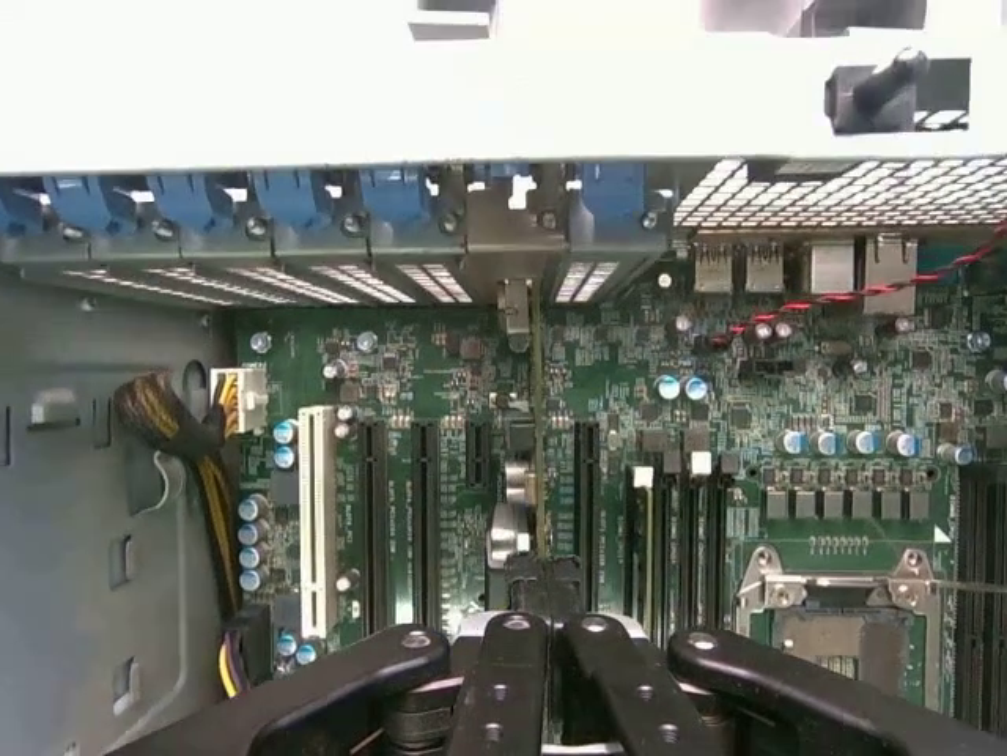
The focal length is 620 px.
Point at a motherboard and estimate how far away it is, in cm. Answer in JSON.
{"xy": [757, 481], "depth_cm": 23.3}
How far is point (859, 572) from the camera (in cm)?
23.2
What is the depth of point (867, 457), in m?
0.231
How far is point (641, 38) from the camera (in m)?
0.084
